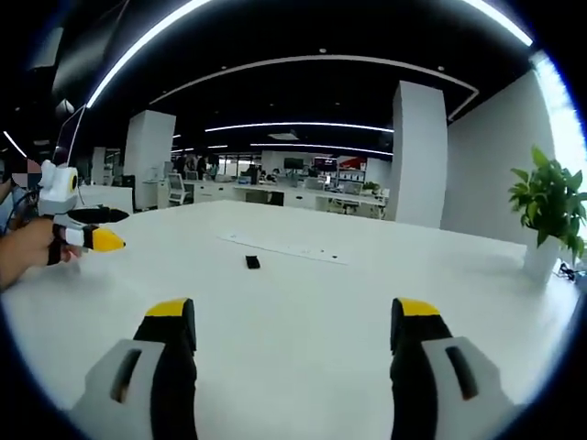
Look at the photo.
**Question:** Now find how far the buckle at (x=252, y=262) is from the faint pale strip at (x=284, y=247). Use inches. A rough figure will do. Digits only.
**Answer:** 4

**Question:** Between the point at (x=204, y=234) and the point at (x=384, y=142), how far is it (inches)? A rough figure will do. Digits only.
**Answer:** 200

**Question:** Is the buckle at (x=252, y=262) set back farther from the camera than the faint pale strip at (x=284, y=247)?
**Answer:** no

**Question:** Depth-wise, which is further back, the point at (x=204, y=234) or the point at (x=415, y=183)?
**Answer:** point at (x=415, y=183)

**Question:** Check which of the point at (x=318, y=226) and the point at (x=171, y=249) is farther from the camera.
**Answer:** point at (x=318, y=226)

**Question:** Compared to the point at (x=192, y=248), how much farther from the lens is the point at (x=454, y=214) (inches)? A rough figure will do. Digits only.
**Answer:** 88

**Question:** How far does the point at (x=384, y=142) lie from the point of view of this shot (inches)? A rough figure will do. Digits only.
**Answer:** 170

